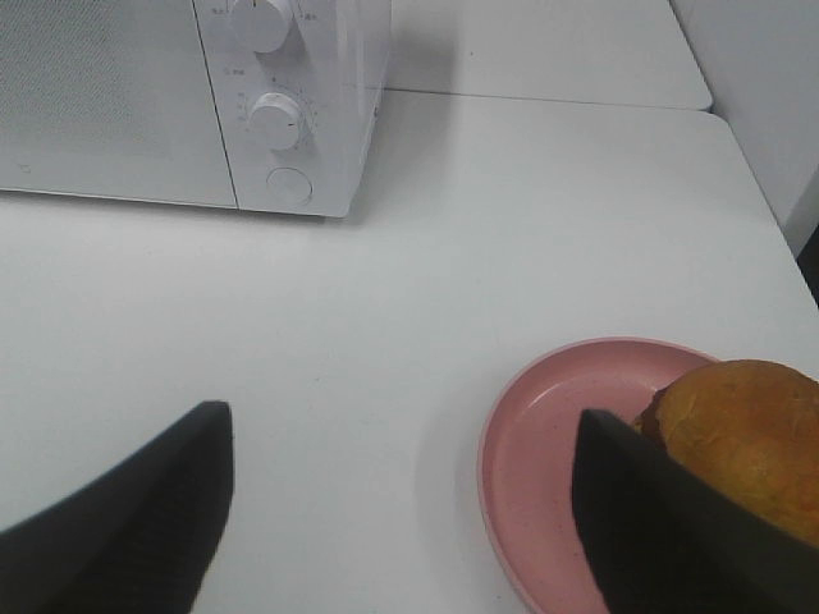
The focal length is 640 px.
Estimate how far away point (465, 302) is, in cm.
48.2
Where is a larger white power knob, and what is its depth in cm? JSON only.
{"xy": [260, 22], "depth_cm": 40.1}
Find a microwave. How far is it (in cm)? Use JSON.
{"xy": [209, 102], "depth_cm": 46.1}
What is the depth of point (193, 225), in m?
0.550
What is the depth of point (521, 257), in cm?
51.5
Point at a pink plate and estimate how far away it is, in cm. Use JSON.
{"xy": [602, 374], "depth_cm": 41.9}
